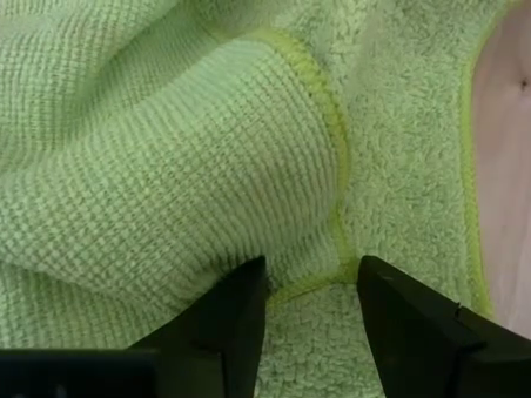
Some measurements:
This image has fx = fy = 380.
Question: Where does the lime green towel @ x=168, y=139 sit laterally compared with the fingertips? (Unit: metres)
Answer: left by 0.034

